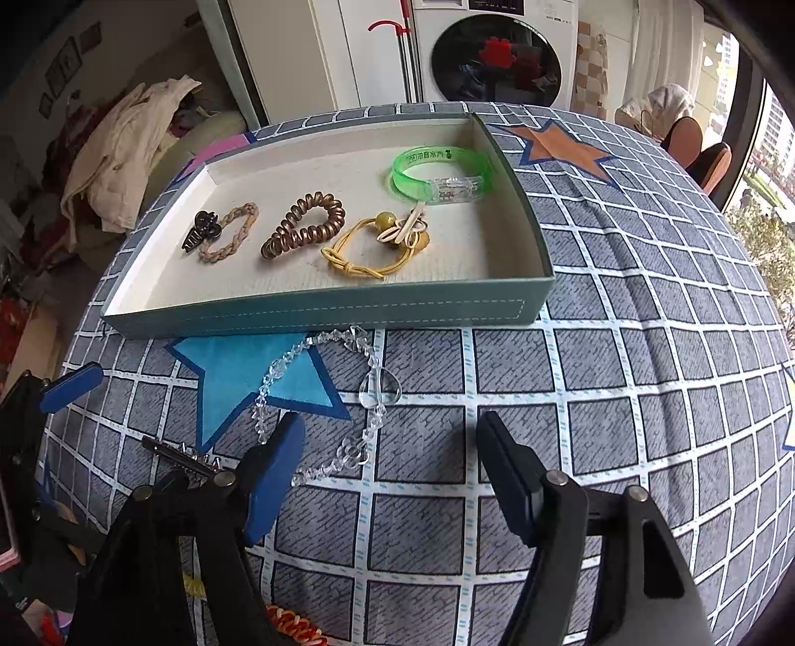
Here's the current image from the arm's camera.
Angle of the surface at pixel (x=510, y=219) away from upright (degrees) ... 14 degrees
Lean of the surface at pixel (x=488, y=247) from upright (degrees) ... 88 degrees
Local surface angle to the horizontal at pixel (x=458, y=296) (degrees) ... 87 degrees
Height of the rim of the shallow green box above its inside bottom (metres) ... 0.03 m
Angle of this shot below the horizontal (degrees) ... 57 degrees
